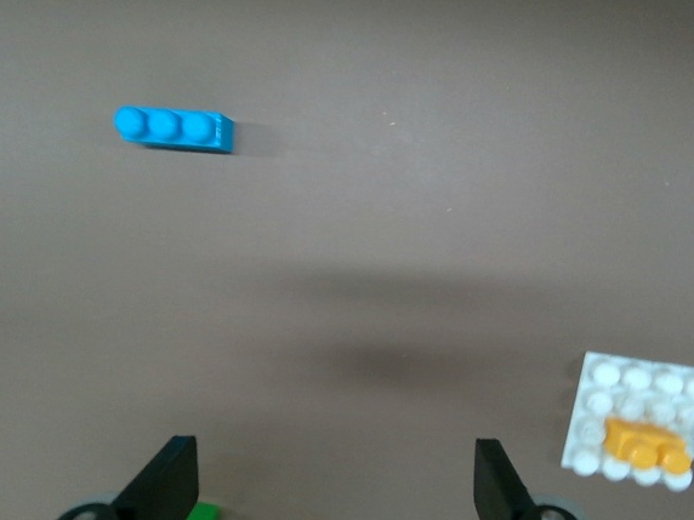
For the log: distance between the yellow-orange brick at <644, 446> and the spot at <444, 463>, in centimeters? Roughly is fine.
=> 20 centimeters
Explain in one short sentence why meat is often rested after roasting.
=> Resting lets the juices settle back through the meat, so less is lost when it is carved.
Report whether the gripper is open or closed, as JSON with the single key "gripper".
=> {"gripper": "open"}
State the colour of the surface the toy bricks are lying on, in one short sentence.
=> The surface is a brownish grey.
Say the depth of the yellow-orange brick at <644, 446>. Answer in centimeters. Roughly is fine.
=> 42 centimeters
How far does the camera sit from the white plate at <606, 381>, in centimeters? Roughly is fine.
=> 45 centimeters
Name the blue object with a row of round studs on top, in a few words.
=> A toy building brick
